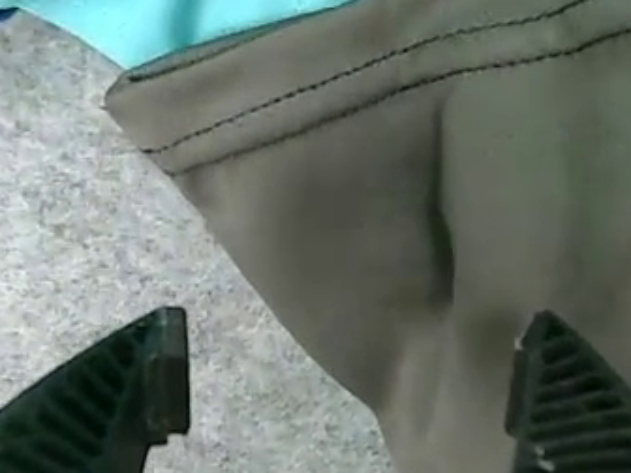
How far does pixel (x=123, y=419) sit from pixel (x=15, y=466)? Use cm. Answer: 1.5 centimetres
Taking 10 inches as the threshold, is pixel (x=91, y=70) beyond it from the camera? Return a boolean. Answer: False
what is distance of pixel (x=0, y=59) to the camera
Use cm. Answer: 15.3 centimetres
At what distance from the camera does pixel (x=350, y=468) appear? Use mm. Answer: 216 millimetres
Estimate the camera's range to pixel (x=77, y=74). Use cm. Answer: 15.7 centimetres
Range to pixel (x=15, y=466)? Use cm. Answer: 9.3 centimetres
